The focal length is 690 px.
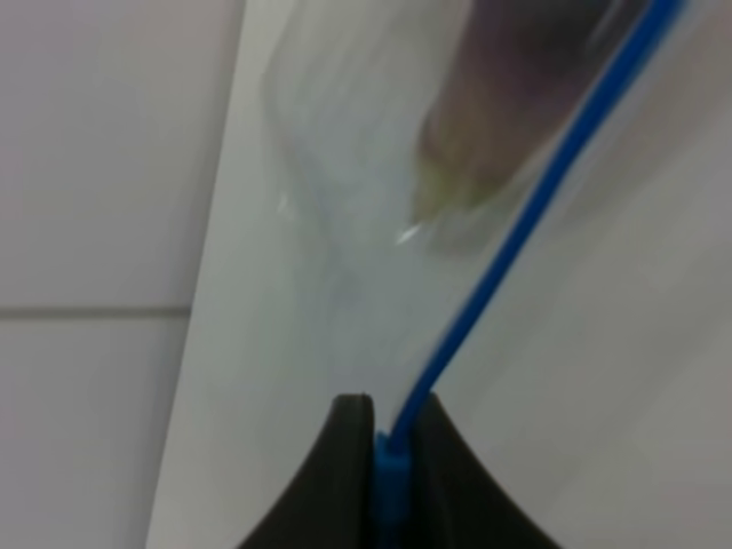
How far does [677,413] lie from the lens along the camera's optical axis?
18.0 centimetres

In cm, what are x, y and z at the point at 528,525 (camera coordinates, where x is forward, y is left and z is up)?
(8.3, -1.8, -2.9)

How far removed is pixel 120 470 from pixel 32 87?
23.2 centimetres

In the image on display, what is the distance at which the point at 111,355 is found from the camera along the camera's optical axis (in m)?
0.402

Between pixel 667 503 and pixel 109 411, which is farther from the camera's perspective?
pixel 109 411

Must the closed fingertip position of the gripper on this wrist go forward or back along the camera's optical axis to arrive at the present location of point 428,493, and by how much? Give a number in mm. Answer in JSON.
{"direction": "back", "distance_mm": 28}

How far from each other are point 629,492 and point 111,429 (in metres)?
0.324

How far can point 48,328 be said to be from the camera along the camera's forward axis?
37.5cm

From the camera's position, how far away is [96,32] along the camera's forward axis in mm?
340

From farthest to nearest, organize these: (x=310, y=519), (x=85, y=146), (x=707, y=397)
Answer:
1. (x=85, y=146)
2. (x=707, y=397)
3. (x=310, y=519)

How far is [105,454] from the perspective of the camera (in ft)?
1.382

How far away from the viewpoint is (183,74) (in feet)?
1.239

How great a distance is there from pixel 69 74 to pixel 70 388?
0.171 meters

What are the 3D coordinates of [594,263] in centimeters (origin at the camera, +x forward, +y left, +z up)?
(19.8, -6.3, 0.4)

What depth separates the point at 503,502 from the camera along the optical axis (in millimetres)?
87

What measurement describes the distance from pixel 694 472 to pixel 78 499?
362 millimetres

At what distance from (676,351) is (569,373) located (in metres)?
0.031

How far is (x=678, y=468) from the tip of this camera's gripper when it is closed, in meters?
0.096

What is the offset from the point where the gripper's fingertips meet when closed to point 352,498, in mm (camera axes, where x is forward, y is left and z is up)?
(-35, 6, 2)

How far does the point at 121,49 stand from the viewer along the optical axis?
0.351 metres

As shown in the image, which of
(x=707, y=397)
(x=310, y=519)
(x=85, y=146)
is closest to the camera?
(x=310, y=519)

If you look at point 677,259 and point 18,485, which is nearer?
point 677,259

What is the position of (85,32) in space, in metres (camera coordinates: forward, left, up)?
(0.337, 0.138, 0.118)

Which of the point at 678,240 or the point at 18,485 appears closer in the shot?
the point at 678,240

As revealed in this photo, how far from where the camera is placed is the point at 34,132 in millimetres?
336

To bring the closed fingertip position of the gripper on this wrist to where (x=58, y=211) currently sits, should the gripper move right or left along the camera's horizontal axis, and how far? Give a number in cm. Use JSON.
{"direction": "left", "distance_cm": 16.4}

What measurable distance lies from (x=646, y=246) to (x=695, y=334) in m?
0.026
